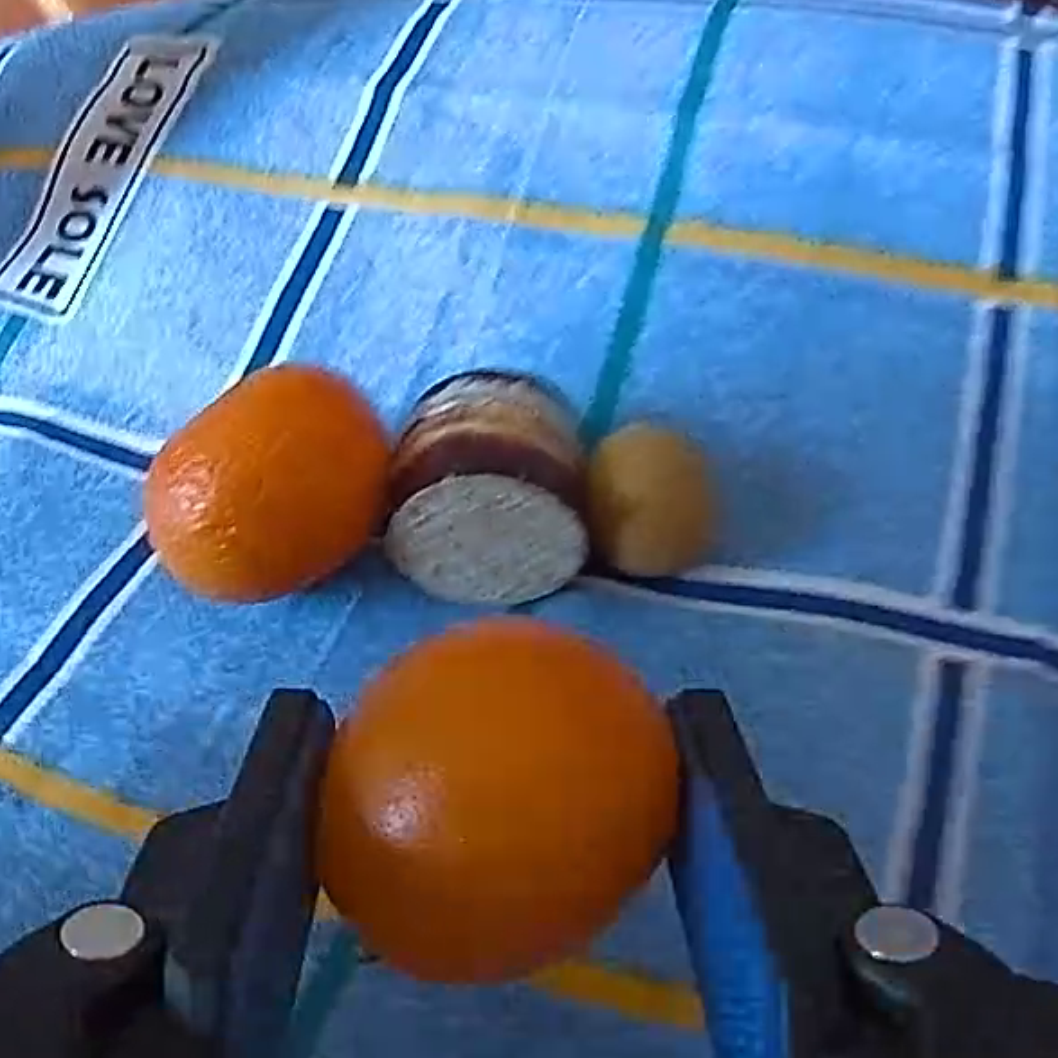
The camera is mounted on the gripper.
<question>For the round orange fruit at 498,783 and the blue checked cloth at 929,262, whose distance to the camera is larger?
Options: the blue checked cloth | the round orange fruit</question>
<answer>the blue checked cloth</answer>
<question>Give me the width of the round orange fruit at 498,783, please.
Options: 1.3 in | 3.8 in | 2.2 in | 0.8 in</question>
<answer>1.3 in</answer>
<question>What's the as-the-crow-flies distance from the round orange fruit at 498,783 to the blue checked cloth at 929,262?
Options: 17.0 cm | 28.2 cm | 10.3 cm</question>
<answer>17.0 cm</answer>
